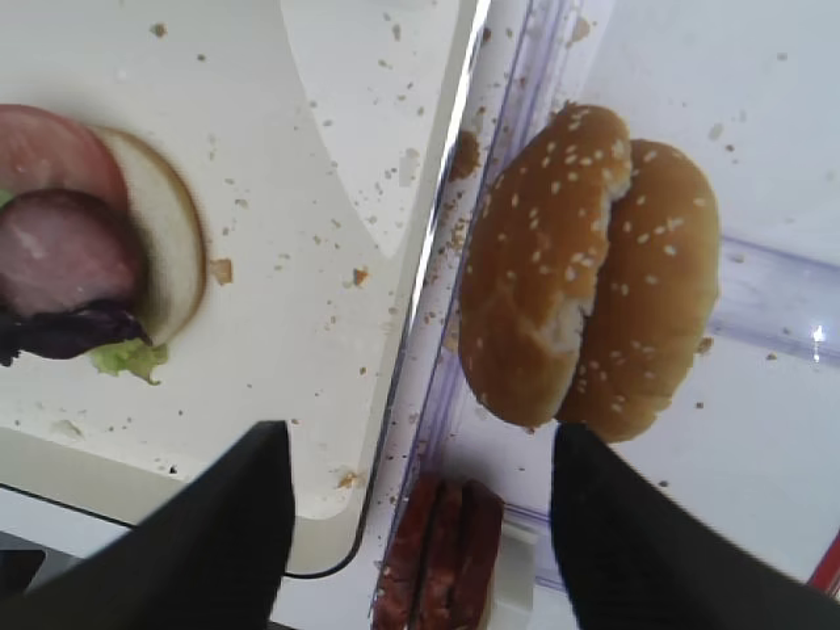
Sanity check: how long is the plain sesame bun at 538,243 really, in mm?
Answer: 82 mm
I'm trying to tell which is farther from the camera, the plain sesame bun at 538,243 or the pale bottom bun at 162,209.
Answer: the pale bottom bun
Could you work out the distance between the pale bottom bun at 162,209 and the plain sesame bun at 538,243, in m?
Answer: 0.154 m
